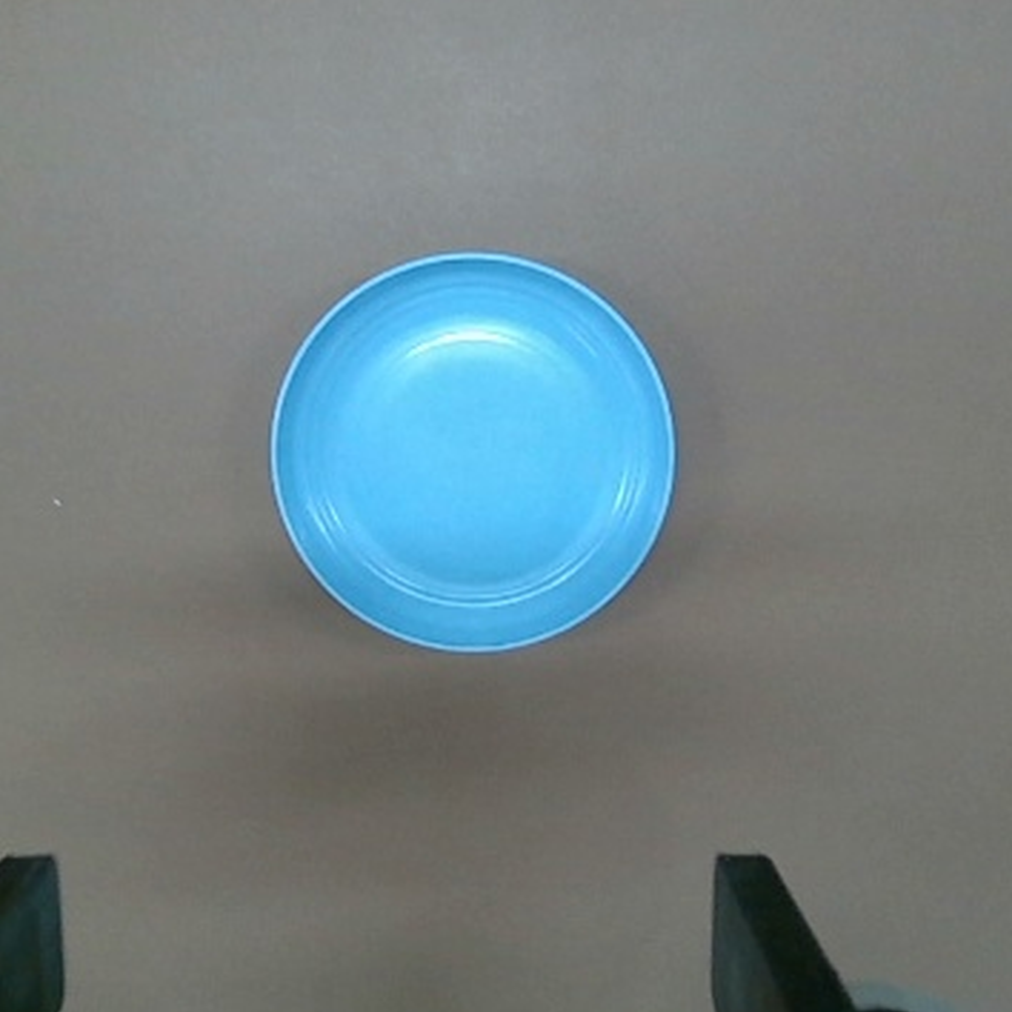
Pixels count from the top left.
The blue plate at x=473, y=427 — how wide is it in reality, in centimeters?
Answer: 19.6 cm
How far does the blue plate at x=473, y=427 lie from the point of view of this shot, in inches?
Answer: 21.9 in
